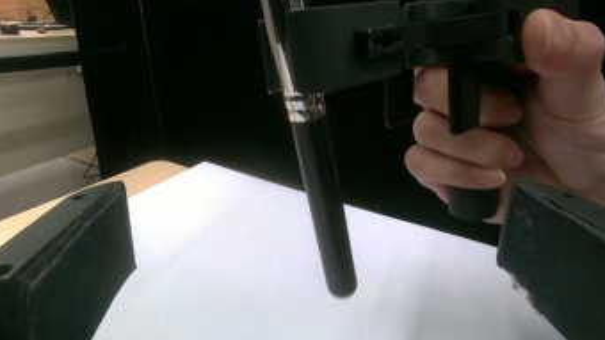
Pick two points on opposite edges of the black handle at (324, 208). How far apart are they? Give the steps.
True size ≈ 1.1 cm
Edges: (312, 211), (341, 205)
Size in the image = √((341 - 312)² + (211 - 205)²) = 30 px
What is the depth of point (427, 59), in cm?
12.5
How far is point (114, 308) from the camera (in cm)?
32.1
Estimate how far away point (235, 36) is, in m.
1.279
